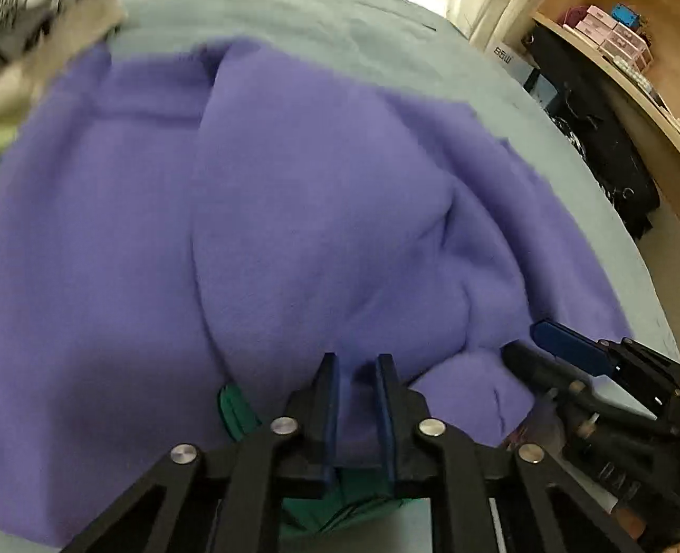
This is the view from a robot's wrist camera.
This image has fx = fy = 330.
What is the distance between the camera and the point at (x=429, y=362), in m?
0.124

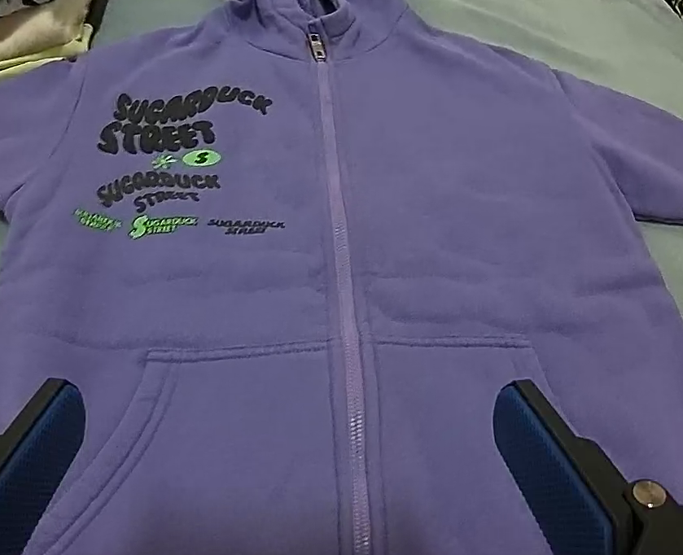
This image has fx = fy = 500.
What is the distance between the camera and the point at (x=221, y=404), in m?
0.252

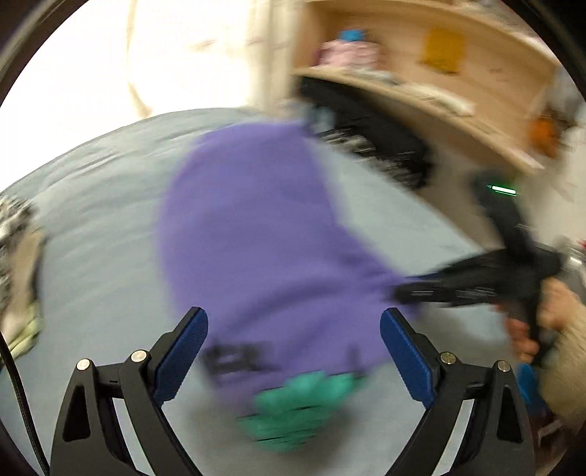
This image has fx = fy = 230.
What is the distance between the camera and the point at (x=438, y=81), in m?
0.638

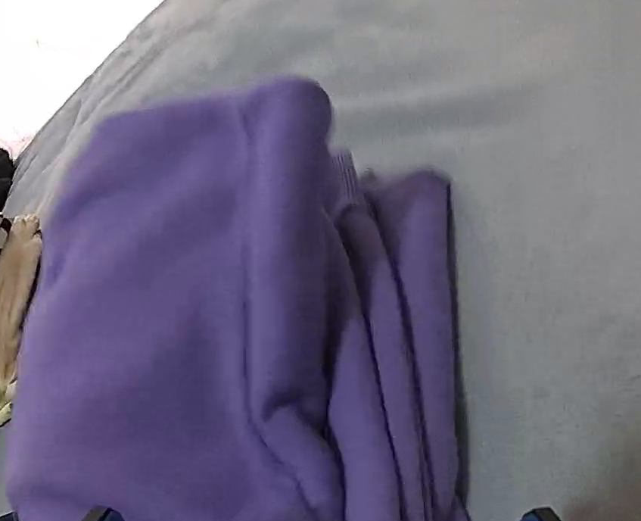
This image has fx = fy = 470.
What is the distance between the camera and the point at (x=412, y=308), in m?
0.189

